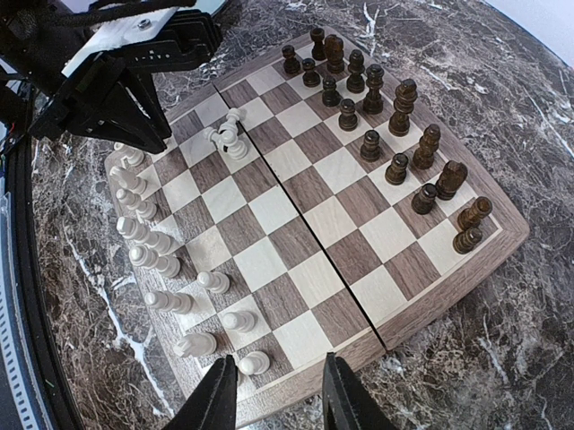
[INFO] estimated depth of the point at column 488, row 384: 171 millimeters
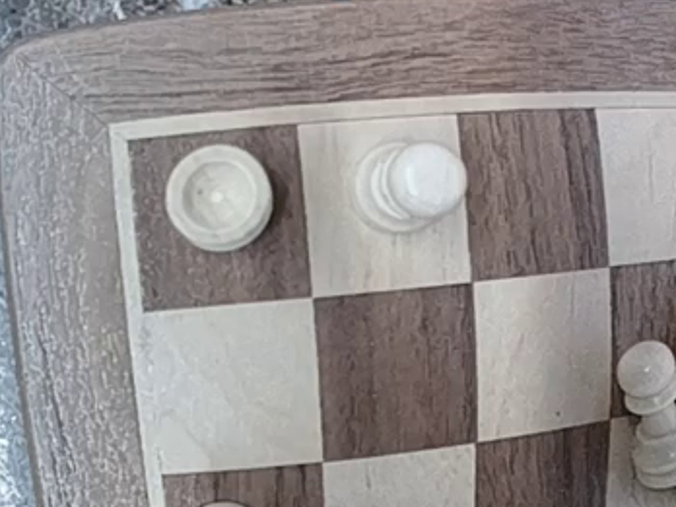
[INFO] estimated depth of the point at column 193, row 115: 113 millimeters
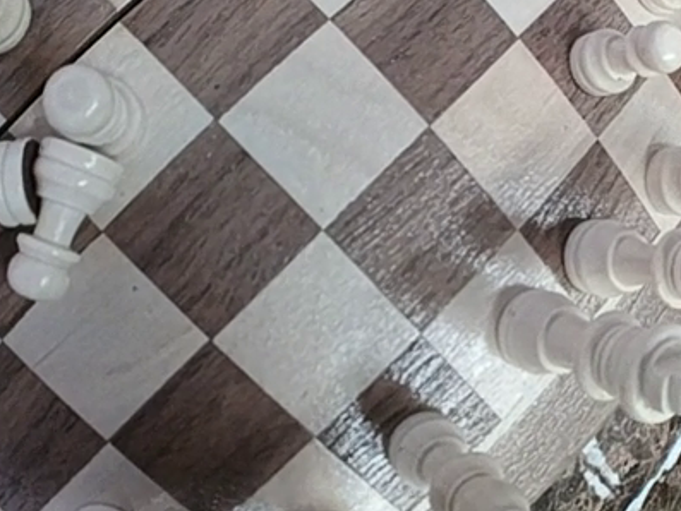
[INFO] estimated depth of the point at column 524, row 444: 129 millimeters
